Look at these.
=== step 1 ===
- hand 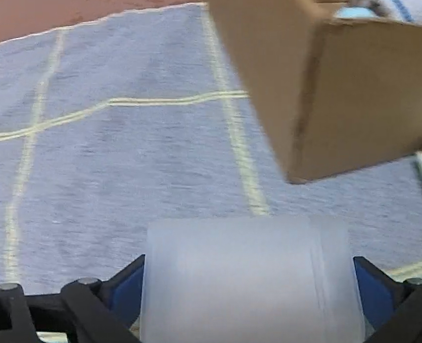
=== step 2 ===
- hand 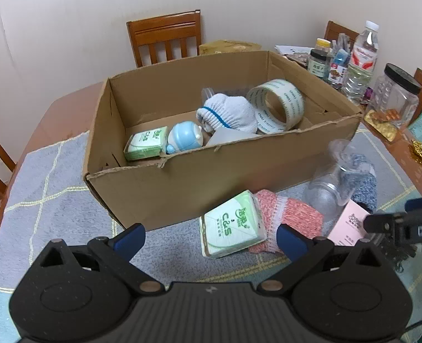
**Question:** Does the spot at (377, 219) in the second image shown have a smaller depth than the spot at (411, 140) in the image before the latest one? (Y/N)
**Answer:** Y

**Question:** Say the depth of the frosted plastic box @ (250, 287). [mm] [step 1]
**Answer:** 124

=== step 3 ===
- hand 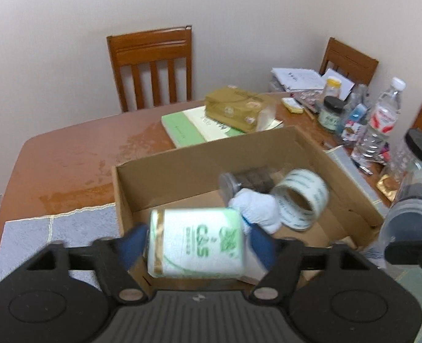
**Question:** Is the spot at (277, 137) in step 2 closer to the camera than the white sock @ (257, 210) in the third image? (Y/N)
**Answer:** Y

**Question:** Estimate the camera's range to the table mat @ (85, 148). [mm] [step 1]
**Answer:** 231

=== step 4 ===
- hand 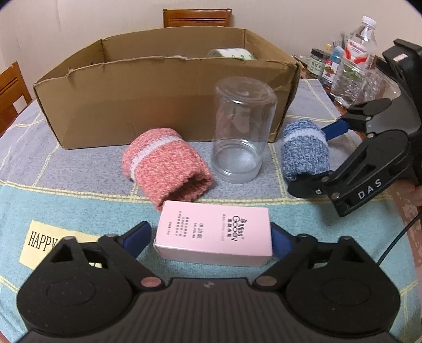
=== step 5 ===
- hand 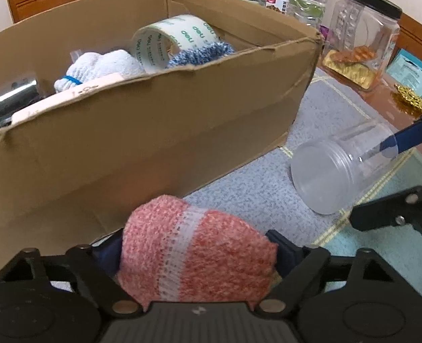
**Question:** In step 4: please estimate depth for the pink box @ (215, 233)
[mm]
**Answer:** 126

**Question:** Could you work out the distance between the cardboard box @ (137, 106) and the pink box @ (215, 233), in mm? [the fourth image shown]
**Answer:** 141

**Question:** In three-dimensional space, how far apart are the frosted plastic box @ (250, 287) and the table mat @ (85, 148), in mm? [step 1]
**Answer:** 153

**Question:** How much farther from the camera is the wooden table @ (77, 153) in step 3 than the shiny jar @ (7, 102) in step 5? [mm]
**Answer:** 265

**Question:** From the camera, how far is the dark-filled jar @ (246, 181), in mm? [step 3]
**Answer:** 348

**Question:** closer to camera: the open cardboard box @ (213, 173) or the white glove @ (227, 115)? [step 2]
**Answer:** open cardboard box

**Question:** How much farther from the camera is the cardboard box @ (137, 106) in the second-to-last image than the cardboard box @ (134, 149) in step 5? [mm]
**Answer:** 72

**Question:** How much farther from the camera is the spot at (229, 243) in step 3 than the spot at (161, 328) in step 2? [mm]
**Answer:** 94

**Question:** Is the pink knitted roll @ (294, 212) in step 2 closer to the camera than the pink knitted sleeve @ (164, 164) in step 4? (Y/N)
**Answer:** N

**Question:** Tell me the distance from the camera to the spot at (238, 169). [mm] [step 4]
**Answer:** 178

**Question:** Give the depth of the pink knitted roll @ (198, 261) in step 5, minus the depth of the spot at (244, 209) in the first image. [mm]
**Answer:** -85

